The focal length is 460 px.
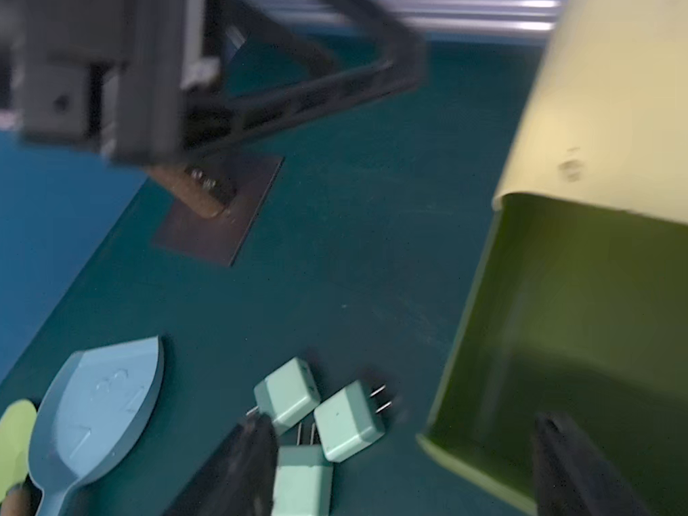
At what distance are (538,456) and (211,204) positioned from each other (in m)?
0.537

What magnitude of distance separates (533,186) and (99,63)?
0.544 ft

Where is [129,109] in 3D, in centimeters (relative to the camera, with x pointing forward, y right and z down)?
(11.2, -5.1, -3.4)

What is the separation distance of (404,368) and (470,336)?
21.3 cm

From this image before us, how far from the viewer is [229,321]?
52.3 cm

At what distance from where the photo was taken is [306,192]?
556 mm

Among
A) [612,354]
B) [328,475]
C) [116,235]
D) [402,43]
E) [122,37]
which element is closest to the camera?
[122,37]

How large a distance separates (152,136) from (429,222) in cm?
38.0

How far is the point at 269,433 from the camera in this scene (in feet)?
0.312

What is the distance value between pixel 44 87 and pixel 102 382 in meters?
0.505

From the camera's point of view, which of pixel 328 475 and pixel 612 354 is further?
pixel 328 475

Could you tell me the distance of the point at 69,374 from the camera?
1.900ft

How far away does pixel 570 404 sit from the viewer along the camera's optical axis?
21.2 cm

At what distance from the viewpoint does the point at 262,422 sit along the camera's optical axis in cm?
9.8

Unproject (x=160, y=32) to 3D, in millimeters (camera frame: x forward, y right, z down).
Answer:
(110, -44, -51)

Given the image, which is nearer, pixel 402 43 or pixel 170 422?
pixel 402 43

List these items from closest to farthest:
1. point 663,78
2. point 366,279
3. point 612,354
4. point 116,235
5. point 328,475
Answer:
point 663,78
point 612,354
point 328,475
point 366,279
point 116,235

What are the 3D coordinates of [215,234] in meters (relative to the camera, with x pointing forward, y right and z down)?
(0.590, -0.157, -0.032)

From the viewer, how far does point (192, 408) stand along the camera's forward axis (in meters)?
0.494

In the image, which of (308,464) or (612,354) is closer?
(612,354)

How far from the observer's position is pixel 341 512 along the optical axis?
38.9cm

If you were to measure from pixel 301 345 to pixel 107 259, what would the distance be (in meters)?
0.343

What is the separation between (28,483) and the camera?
531 mm
